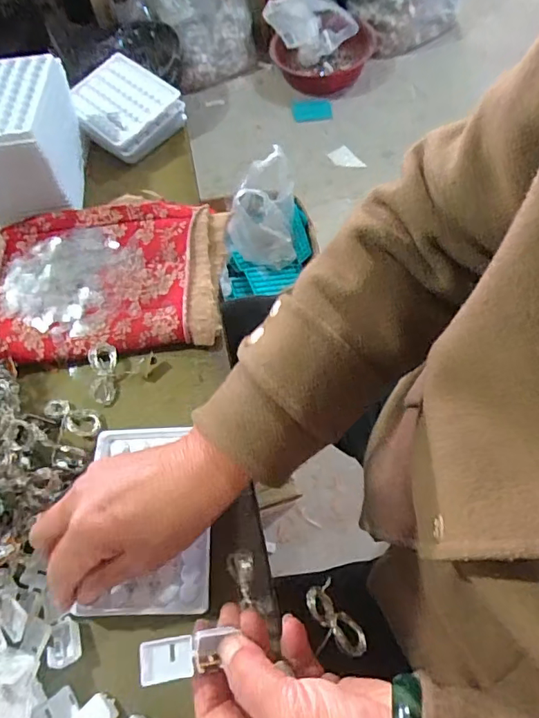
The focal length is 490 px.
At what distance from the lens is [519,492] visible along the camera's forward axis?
8.38 inches

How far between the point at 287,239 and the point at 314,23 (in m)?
1.08

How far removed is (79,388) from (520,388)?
0.34 metres

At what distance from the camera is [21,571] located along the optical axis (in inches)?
13.39

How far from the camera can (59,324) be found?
434 millimetres

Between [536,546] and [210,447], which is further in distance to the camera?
[210,447]

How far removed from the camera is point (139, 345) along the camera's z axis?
42.5 cm

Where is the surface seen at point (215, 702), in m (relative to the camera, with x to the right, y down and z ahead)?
(-0.029, 0.182, 0.258)

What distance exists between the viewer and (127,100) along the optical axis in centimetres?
54.5

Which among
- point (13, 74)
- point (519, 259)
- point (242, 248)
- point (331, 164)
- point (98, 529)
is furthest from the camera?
point (331, 164)

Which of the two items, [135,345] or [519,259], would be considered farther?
[135,345]

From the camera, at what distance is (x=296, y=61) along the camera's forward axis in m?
1.67

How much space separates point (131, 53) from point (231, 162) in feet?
2.01

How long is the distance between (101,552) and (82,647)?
9.8 centimetres

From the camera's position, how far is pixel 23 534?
0.35 m

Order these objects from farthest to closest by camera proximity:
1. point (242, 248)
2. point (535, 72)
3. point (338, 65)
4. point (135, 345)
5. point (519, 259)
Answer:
1. point (338, 65)
2. point (242, 248)
3. point (135, 345)
4. point (535, 72)
5. point (519, 259)

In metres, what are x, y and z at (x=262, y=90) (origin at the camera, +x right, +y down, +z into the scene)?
(-0.027, -0.996, 1.802)

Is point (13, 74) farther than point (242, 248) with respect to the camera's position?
No

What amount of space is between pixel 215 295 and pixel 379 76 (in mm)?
1652

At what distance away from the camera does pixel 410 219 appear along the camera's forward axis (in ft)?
0.95

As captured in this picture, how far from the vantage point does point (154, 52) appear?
1679 millimetres

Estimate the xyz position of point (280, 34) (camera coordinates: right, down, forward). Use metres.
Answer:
(0.036, -1.102, 1.654)

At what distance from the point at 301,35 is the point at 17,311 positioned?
1.63m
